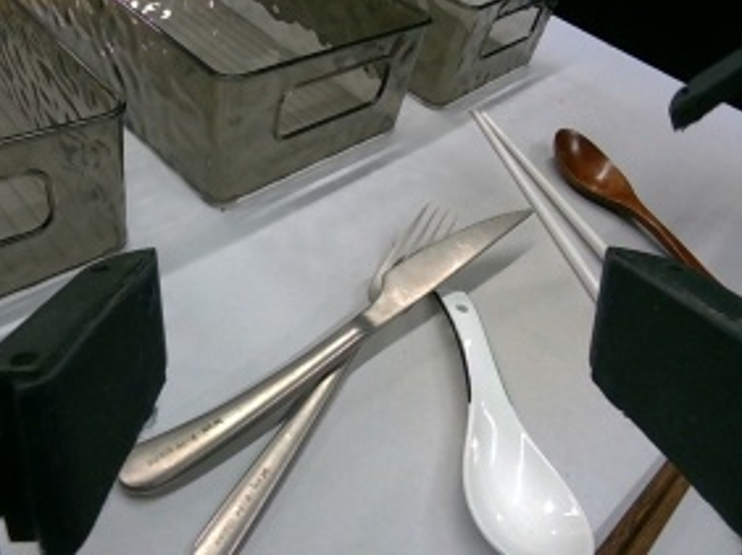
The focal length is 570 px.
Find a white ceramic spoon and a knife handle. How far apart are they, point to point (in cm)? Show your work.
White ceramic spoon: pixel (524, 508), depth ≈ 19.9 cm
Knife handle: pixel (164, 456), depth ≈ 20.0 cm
Offset in the image plane ≈ 12.8 cm
Depth offset = 20.0 − 19.9 = 0.1 cm
Distance = √(offset in the image plane² + depth offset²) = √(12.8² + 0.1²) = 12.8 cm
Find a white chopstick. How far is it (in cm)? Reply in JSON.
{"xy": [506, 151], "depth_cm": 38.8}
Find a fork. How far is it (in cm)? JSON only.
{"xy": [230, 522], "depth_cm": 19.0}
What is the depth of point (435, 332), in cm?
26.7
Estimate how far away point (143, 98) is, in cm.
29.0
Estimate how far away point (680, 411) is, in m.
0.077
